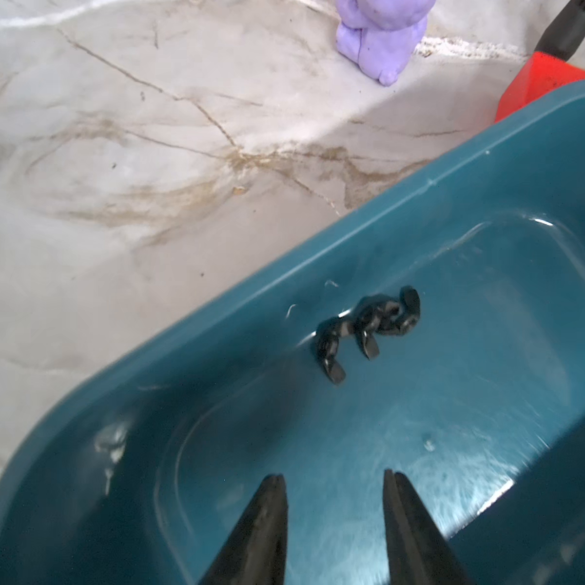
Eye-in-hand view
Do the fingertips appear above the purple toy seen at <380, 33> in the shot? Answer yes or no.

no

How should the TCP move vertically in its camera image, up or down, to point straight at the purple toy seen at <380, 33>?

up

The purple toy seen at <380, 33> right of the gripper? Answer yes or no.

yes

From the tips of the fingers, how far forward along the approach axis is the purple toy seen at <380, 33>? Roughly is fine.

5 in

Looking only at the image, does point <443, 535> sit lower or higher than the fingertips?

lower

